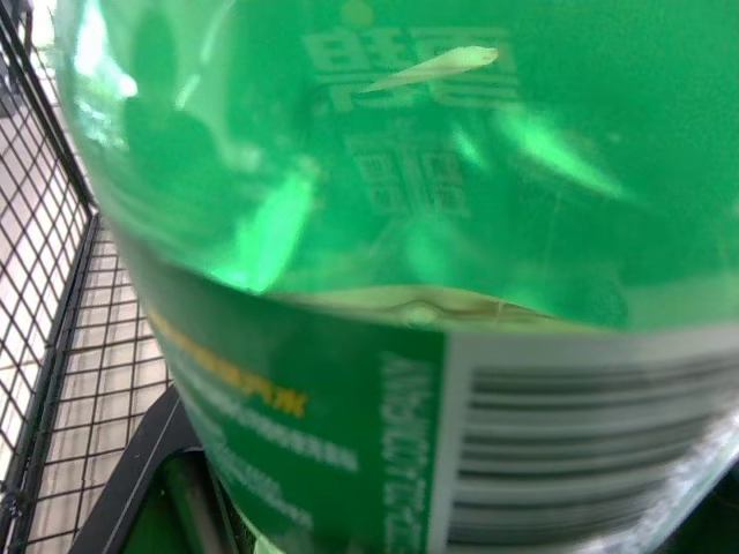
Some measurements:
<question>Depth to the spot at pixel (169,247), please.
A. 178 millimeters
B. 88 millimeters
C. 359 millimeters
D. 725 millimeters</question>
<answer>B</answer>
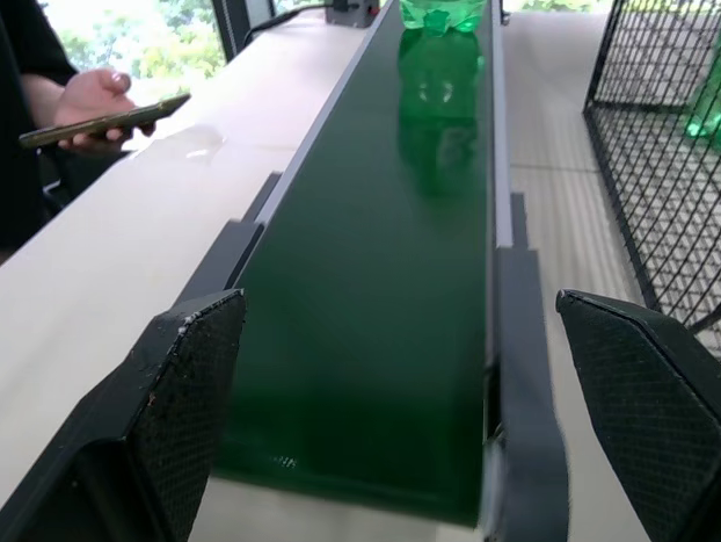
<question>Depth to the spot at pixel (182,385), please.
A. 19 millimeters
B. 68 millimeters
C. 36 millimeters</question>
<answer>B</answer>
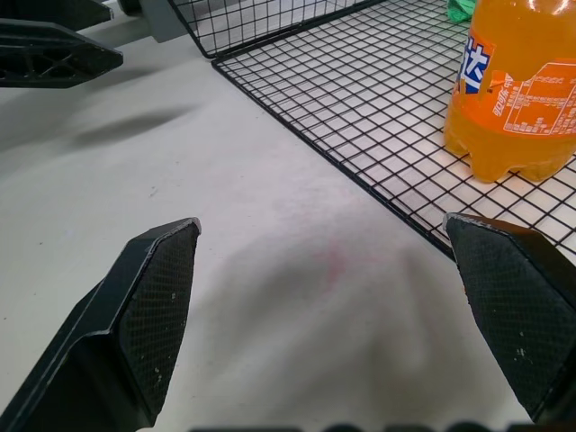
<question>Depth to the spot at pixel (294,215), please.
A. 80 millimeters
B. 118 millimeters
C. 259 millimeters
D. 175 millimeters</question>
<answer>D</answer>
